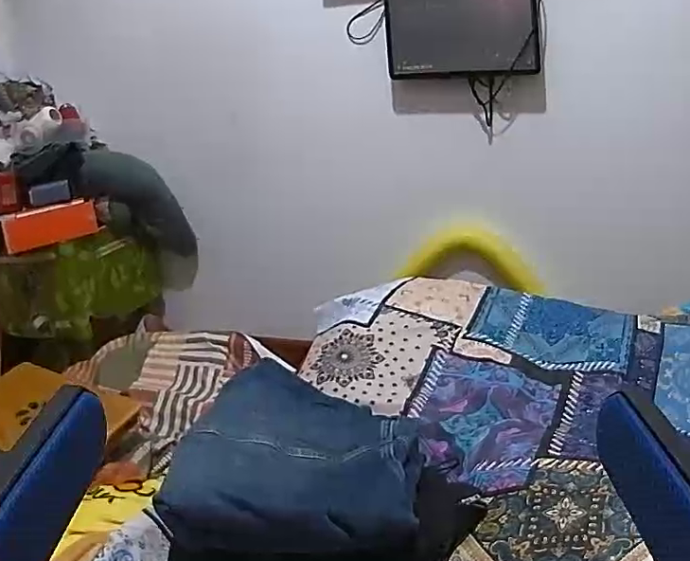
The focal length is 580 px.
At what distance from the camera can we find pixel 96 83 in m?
1.753

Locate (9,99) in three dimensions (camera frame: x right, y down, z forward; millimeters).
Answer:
(-1158, -600, 1704)

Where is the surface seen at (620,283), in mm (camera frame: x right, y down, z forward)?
(755, 20, 1482)

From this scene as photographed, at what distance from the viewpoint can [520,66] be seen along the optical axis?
1.306 m

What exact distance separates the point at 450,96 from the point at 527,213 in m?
0.373

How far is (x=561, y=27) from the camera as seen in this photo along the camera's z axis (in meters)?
1.302

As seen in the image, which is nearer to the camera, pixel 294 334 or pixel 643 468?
pixel 643 468

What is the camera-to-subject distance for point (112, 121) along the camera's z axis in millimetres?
1779

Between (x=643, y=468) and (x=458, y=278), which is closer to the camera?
(x=643, y=468)

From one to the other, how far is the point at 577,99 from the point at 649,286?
21.66 inches

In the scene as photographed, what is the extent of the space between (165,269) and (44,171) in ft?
1.894

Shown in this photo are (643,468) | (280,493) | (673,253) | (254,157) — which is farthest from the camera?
(254,157)

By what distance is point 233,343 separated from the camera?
1.164m

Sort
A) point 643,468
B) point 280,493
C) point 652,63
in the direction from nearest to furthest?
point 643,468 → point 280,493 → point 652,63

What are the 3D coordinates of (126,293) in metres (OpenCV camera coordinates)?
(-0.662, 0.046, 1.689)

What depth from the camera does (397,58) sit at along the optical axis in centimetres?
138.9

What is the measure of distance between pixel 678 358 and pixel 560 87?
867mm

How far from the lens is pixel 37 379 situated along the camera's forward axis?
0.954m

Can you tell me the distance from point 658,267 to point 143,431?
1326 millimetres

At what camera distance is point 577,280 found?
1517mm

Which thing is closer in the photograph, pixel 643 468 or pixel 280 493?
pixel 643 468

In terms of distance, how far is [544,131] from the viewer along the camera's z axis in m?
1.411

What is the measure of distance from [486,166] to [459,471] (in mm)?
1041
